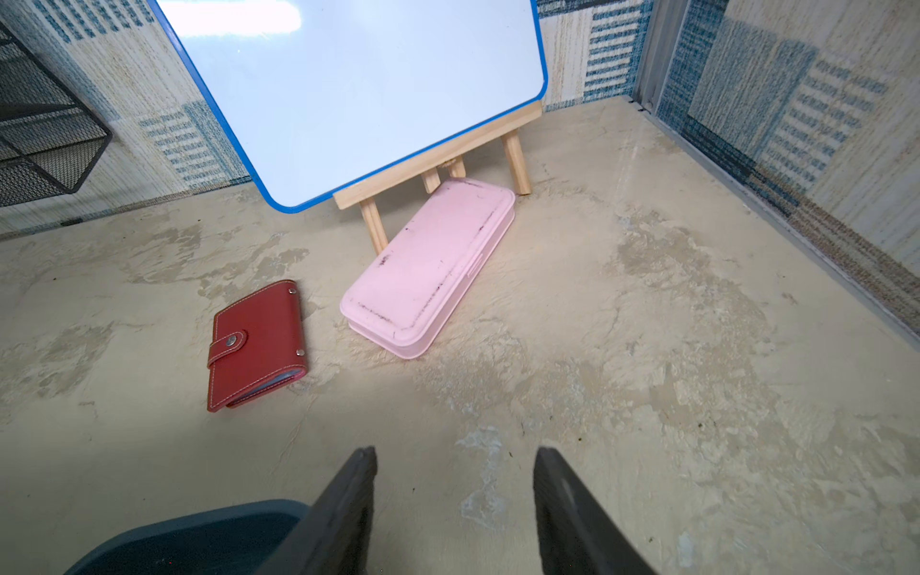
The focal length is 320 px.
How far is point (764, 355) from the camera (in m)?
0.24
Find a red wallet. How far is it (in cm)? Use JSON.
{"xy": [256, 343], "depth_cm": 29.0}
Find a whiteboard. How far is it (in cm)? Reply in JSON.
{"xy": [348, 89], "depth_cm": 27.5}
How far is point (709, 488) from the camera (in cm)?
19.7
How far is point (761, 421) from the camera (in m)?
0.21
